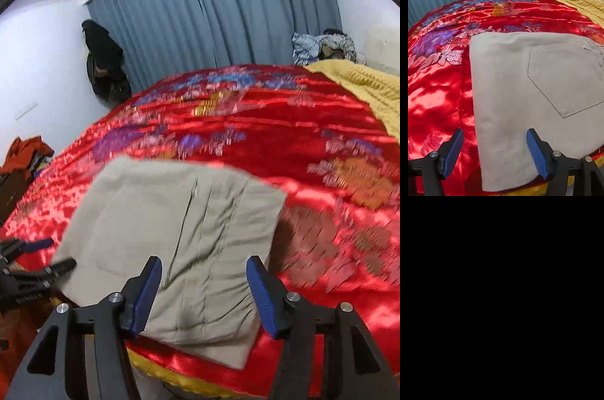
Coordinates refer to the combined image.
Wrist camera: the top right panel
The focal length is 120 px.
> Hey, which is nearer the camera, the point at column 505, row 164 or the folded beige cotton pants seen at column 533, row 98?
When the point at column 505, row 164 and the folded beige cotton pants seen at column 533, row 98 are compared by distance to the camera, the closer is the point at column 505, row 164.
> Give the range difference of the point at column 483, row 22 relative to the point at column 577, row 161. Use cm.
Along the depth axis, the point at column 483, row 22 lies beyond the point at column 577, row 161 by 27.9 centimeters.
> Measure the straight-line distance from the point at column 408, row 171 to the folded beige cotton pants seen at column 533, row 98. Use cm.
A string stretched from the point at column 408, row 171 to the folded beige cotton pants seen at column 533, row 98 would measure 15.1 centimeters.
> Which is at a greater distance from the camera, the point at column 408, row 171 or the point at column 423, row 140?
Of the point at column 408, row 171 and the point at column 423, row 140, the one with the larger depth is the point at column 423, row 140.
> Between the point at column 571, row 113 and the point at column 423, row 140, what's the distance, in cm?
The distance of the point at column 571, row 113 from the point at column 423, row 140 is about 20.6 centimeters.
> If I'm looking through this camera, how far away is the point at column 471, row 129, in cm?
The picture puts the point at column 471, row 129 at a depth of 13.4 centimeters.
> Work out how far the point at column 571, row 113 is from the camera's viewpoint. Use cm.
In camera coordinates, the point at column 571, row 113 has a depth of 13.5 centimeters.
